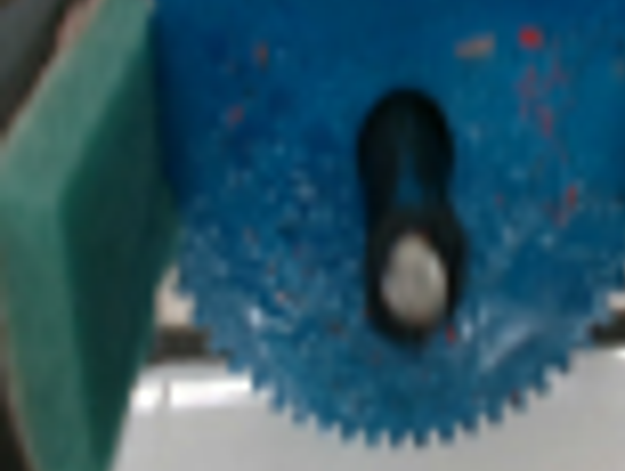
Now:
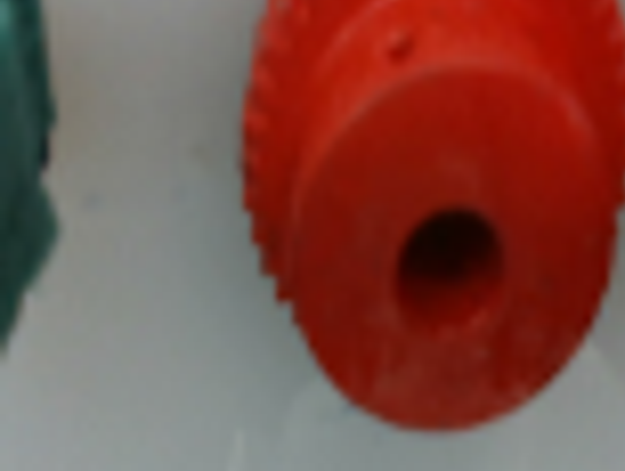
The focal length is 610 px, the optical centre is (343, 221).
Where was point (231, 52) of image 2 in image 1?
out of view
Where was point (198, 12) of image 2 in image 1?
out of view
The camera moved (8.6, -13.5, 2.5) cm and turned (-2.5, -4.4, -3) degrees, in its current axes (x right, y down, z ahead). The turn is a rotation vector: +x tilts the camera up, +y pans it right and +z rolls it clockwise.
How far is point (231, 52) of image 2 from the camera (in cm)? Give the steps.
Same point in image 1: out of view, so can't triangulate
Depth by eye ≈ 22.3 cm
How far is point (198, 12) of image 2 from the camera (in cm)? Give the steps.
Same point in image 1: out of view, so can't triangulate
Depth by eye ≈ 21.9 cm
